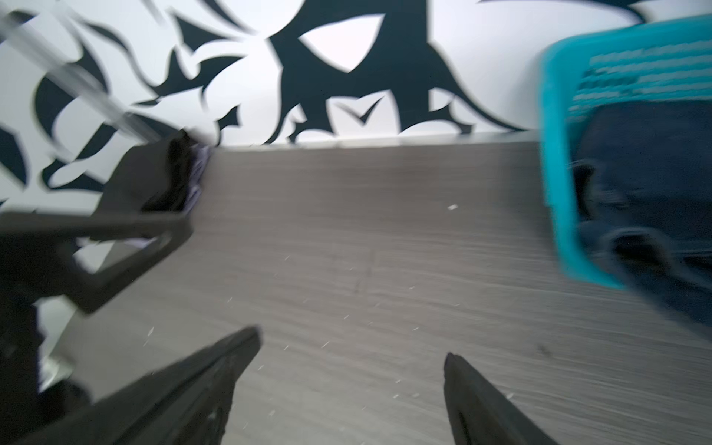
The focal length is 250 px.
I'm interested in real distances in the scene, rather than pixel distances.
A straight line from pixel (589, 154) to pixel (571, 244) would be 152 mm long.
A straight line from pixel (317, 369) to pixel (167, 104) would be 613 mm long.
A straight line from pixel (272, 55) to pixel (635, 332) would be 552 mm long.
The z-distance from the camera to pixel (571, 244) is 201 mm.
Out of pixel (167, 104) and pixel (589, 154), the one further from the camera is pixel (167, 104).
